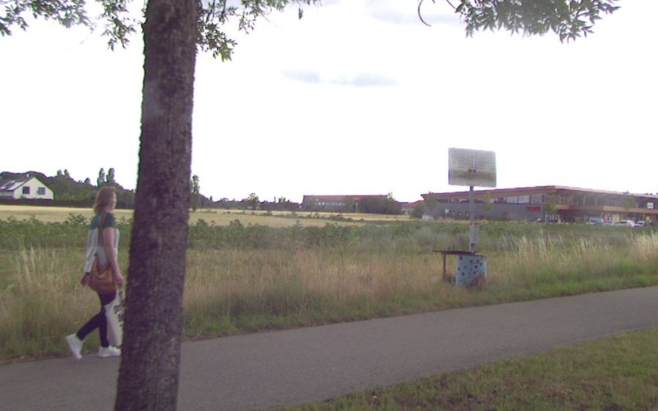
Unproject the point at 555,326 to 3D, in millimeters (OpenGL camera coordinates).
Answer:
(3069, -1594, -9288)

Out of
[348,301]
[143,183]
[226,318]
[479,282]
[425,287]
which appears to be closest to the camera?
[143,183]

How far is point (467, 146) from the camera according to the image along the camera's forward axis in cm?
1304

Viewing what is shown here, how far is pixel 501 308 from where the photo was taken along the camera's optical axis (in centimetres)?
1105

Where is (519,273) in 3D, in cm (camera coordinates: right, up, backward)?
(383, -134, -1380)

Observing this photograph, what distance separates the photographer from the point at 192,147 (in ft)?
9.33

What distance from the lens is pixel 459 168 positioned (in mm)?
12914

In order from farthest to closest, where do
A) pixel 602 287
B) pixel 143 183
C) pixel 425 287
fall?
pixel 602 287, pixel 425 287, pixel 143 183

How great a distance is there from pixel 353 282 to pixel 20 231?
17509 millimetres

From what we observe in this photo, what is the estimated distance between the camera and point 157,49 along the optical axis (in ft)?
9.09

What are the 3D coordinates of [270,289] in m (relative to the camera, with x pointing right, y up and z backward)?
(-0.88, -1.18, -9.65)

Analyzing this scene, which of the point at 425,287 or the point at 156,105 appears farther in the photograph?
the point at 425,287

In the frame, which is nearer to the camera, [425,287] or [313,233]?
[425,287]

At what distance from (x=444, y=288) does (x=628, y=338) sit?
3974 mm

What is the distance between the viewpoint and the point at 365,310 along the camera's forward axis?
987 centimetres

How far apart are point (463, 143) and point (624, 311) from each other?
410 centimetres

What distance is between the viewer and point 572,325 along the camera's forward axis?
938 centimetres

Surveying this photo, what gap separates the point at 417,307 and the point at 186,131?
27.1 ft

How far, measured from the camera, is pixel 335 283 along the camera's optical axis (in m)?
10.7

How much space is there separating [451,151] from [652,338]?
5597 mm

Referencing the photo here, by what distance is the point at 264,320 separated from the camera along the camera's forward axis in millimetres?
8675

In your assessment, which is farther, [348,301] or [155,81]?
[348,301]

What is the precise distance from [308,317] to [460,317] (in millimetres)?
2312
